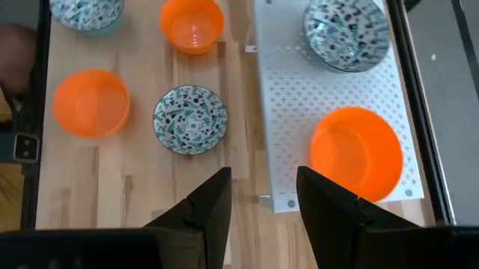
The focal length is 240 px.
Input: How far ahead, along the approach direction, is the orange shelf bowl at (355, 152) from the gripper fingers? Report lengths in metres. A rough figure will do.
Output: 0.21 metres or so.
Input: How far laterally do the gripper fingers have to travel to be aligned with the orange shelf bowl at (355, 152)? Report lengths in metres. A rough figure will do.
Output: That's 0.14 metres to the right.
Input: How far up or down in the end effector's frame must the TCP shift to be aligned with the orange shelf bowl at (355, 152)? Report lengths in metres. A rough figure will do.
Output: Move 0.08 metres down.
